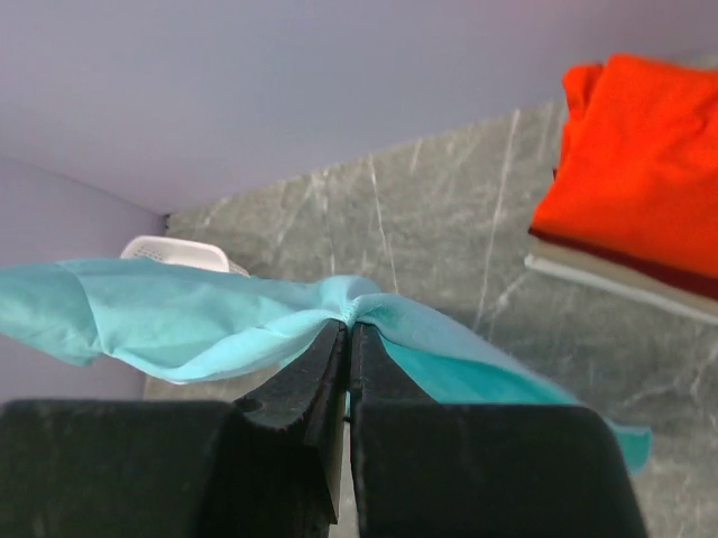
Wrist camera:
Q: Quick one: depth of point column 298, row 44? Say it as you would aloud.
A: fifty-two centimetres
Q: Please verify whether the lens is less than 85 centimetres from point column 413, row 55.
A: yes
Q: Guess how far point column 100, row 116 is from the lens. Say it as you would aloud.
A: sixty-seven centimetres
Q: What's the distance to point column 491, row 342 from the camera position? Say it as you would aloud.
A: fifty-six centimetres
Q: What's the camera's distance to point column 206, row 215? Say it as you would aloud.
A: ninety-three centimetres
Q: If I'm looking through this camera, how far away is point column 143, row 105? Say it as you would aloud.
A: sixty-four centimetres
